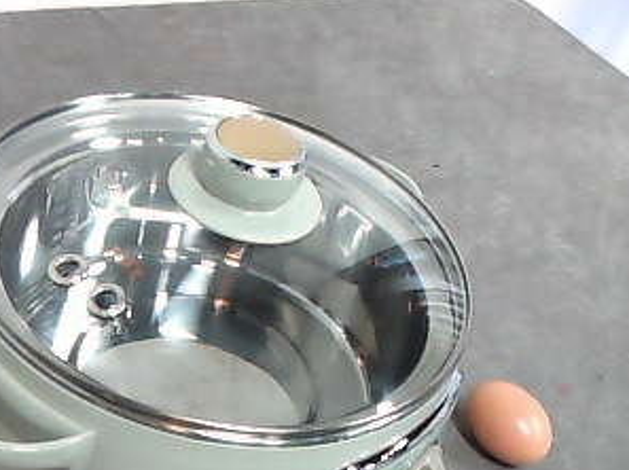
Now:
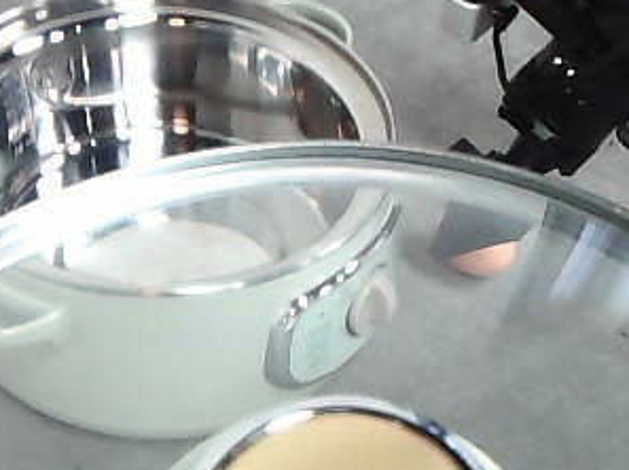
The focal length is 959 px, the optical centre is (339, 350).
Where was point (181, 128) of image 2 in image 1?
[232, 262]
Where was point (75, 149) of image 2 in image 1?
[119, 259]
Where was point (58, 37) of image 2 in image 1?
[136, 142]
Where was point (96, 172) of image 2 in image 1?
[134, 287]
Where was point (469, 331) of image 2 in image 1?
out of view
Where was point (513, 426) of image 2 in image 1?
out of view
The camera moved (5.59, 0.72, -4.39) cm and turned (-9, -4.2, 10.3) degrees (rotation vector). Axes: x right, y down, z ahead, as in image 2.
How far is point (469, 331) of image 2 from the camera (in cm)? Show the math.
Same point in image 1: out of view, so can't triangulate
Estimated depth ≈ 58.5 cm
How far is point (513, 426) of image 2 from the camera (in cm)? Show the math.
Same point in image 1: out of view, so can't triangulate
Estimated depth ≈ 55.0 cm
